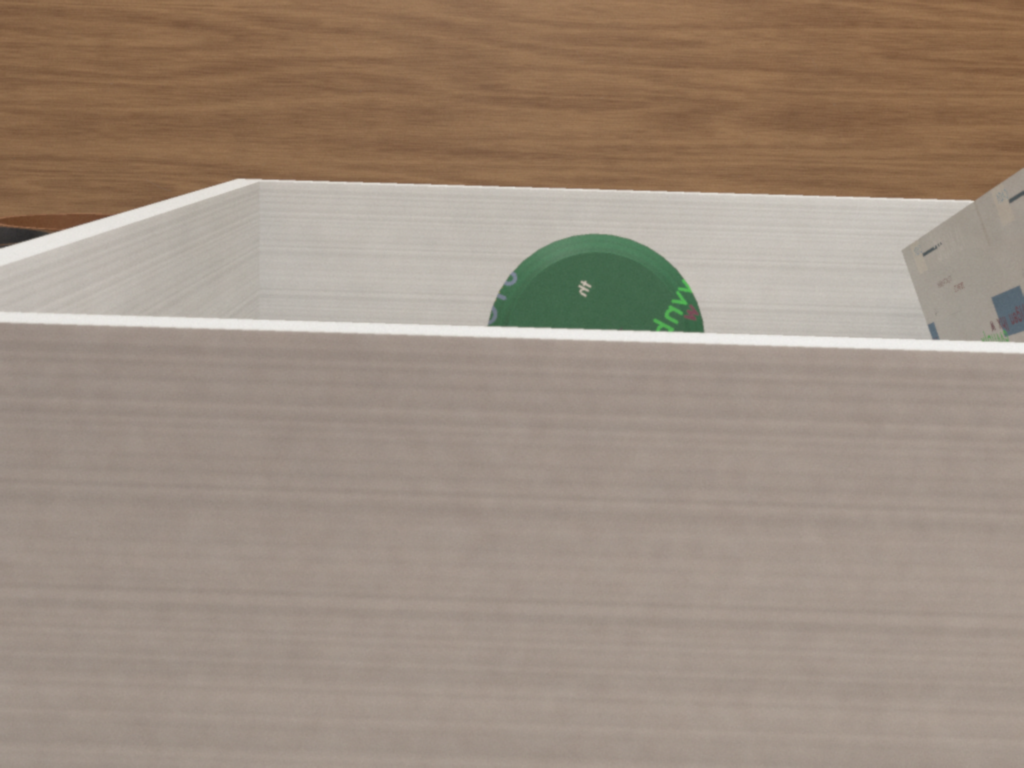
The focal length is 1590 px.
### Quick one: depth of pixel (822, 517)? A rough figure will do. Spell it out.
Ten inches.

### Which is closer to the camera if you compare pixel (22, 317) and pixel (692, 257)?
Pixel (22, 317).

### Need the farther of pixel (907, 328) and pixel (533, 183) from the camera.
Pixel (533, 183).

### Distance, pixel (692, 257) to pixel (705, 444)? A rough figure will do. Spell it out.
Fifteen inches.

### what is distance of pixel (705, 444) to the camera
A rough figure will do. Spell it out.
Ten inches.

### Find the distance between pixel (866, 388) and the camera. A rough figure will do. Spell it out.
Ten inches.

